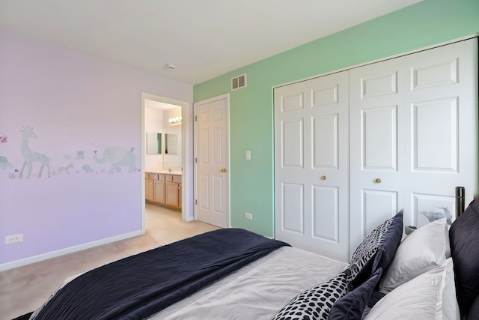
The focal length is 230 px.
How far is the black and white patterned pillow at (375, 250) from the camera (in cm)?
108.7
